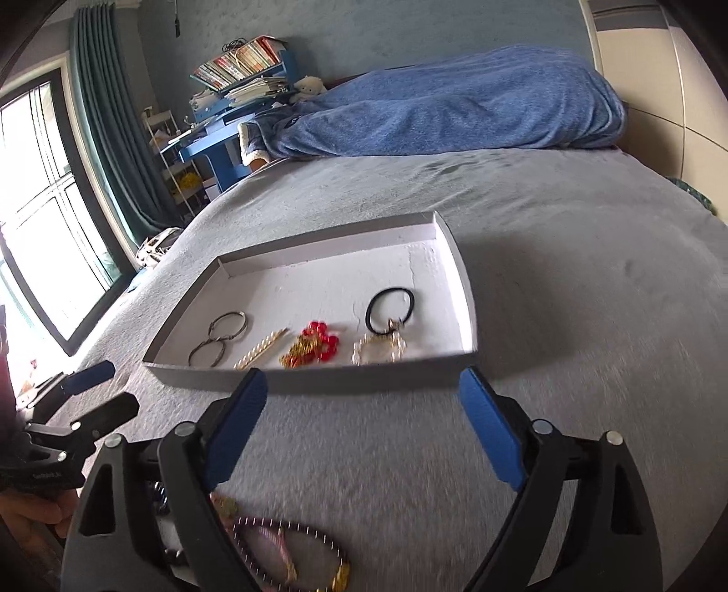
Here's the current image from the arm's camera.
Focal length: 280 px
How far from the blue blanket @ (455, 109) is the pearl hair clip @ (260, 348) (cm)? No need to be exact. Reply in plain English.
Close to 87 cm.
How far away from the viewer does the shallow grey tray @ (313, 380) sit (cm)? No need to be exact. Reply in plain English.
About 17 cm from the camera.
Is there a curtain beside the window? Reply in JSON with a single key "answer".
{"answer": "yes"}
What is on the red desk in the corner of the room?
The desk is blue; it holds books and papers.
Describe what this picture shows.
A gripper with blue pads is held over a grey-covered bed, where a shallow box holds two metal rings and some hair accessories, with more bands lying in front of it.
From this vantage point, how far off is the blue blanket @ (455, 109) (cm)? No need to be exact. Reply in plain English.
The depth is 69 cm.
